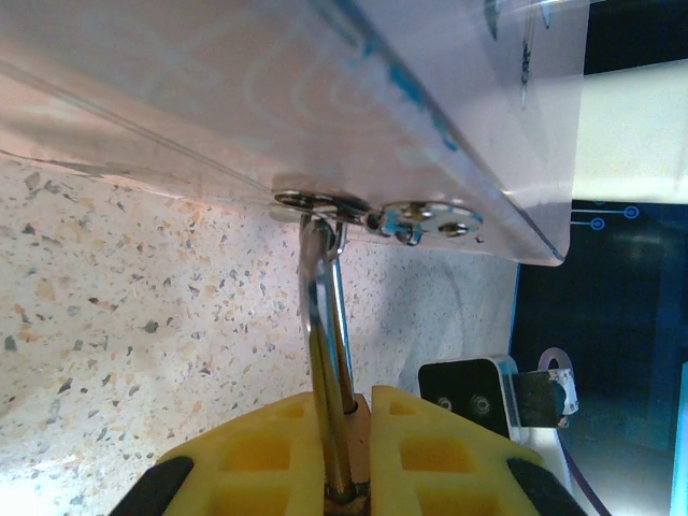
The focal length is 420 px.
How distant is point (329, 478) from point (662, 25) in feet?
2.556

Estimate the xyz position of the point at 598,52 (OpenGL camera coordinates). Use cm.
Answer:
(38.4, 31.0, -62.5)

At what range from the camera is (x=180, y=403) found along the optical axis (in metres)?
0.119

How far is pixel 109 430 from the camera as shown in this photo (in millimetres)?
101

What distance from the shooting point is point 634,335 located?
0.560 m

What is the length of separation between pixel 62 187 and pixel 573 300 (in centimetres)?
65.2

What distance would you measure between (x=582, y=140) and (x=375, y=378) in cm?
33.7

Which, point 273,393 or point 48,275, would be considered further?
point 273,393

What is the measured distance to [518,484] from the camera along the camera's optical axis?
0.055 m

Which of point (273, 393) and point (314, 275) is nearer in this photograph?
point (314, 275)

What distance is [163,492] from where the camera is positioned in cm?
5.4

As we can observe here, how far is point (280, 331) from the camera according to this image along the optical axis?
0.153 m

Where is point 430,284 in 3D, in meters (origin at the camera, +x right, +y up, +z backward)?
(0.059, -0.018, -0.284)

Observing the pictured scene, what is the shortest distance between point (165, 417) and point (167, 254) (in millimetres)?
45

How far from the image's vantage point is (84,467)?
97mm

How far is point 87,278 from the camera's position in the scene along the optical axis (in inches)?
3.70

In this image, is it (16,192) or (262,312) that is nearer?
(16,192)
